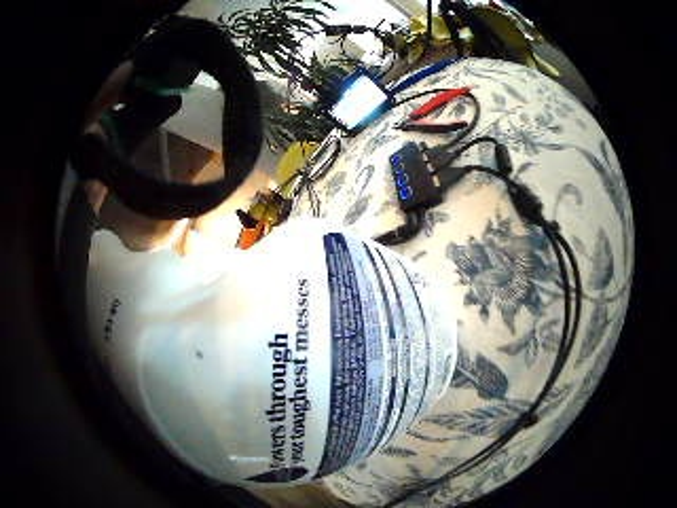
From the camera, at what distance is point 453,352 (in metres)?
0.075

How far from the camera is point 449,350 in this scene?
0.240 feet

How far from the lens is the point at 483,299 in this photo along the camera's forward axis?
0.083 m

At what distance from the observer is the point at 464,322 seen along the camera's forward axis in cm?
8.7

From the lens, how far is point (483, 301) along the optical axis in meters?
0.082

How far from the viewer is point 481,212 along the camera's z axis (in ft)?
0.332

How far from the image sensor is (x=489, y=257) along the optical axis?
8.8 cm
